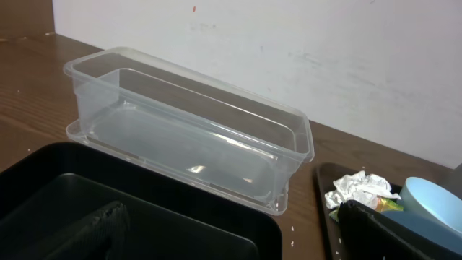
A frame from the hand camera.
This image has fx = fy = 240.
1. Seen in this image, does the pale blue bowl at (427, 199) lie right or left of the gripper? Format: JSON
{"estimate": "right"}
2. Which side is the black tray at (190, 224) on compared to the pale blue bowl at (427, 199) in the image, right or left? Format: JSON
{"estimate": "left"}
